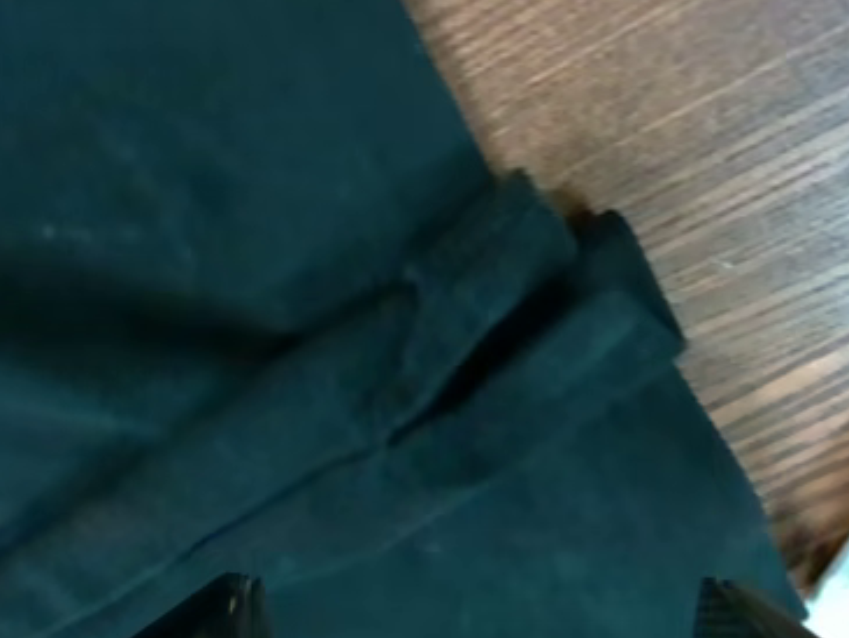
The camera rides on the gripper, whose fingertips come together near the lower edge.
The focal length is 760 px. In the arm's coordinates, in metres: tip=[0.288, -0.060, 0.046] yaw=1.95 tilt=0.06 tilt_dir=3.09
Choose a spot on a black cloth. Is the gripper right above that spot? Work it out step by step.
Black cloth: at (180, 338)
Going straight down, the gripper lands at: (475, 412)
Offset right in the image ≈ -0.057 m
Offset up in the image ≈ 0.013 m
Image right, in the arm's axes = (cos(yaw), sin(yaw)) = (cos(1.95), sin(1.95)) = (-0.370, 0.929)
Image up, in the arm's axes = (-sin(yaw), cos(yaw)) = (-0.929, -0.370)
Move = offset right * image right + offset up * image up = -0.057 * (-0.370, 0.929) + 0.013 * (-0.929, -0.370) = (0.009, -0.058) m
Goal = tip + move = (0.288, -0.060) + (0.009, -0.058) = (0.297, -0.118) m
Distance to move = sqrt(0.009^2 + (-0.058)^2) = 0.059 m
Lined up (within 0.02 m)? 0.059 >= 0.02, so no
